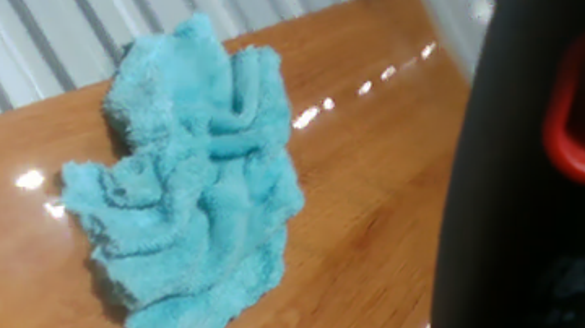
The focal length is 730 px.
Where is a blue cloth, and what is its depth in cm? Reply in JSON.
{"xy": [186, 208], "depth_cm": 41.6}
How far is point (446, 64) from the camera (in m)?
0.770
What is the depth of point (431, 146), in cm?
69.3
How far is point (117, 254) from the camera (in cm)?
38.0
